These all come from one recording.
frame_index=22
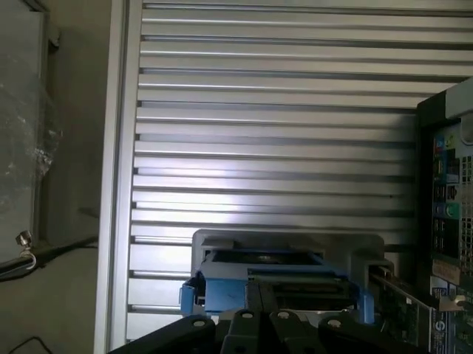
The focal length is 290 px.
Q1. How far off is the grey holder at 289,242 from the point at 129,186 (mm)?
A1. Just about 195 millimeters.

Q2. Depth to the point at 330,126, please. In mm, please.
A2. The camera is 334 millimeters from the point at 330,126.

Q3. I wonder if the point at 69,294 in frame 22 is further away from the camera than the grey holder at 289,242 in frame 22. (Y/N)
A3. Y

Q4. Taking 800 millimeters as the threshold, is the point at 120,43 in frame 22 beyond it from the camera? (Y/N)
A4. N

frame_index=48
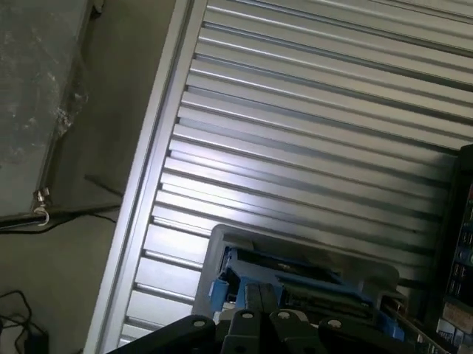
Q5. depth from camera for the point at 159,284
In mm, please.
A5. Around 333 millimeters.

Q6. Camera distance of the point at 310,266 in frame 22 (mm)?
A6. 221 millimeters or so.

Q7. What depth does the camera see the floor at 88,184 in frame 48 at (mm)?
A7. I'd say 1184 millimeters.

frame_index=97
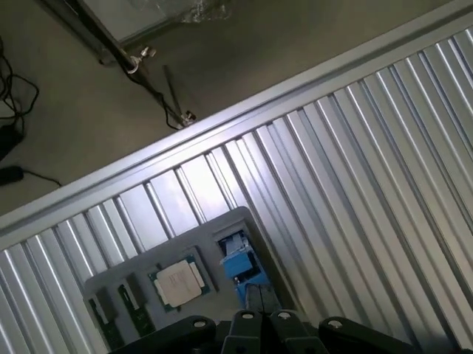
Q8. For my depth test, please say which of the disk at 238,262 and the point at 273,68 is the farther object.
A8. The point at 273,68 is further.

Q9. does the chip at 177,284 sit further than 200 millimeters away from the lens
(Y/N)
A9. Y

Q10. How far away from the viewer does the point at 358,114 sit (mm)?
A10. It's roughly 341 millimeters from the lens.

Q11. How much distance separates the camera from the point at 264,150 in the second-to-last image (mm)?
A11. The depth is 337 millimeters.

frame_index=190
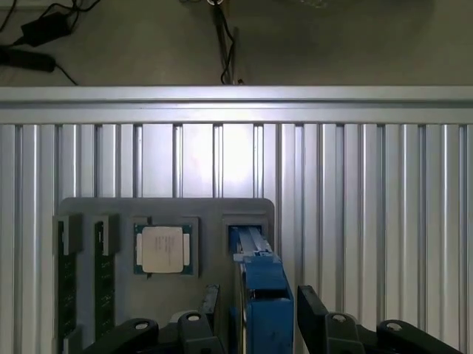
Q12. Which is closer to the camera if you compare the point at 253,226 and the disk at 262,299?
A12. Should be the disk at 262,299.

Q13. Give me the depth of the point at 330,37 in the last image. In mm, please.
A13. Depth: 1110 millimeters.

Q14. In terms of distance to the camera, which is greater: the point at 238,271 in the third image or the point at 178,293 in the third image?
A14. The point at 178,293 in the third image is the farther one.

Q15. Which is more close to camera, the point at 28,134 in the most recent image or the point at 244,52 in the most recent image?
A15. Going with the point at 28,134 in the most recent image.

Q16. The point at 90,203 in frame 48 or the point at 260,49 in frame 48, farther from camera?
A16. The point at 90,203 in frame 48 is more distant.

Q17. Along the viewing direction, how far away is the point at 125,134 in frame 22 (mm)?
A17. Roughly 341 millimeters from the viewpoint.

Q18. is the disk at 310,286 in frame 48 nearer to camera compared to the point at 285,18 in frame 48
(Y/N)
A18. Y

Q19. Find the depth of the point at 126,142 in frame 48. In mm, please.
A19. About 1180 millimeters from the camera.

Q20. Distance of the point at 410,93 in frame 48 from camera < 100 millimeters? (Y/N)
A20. N

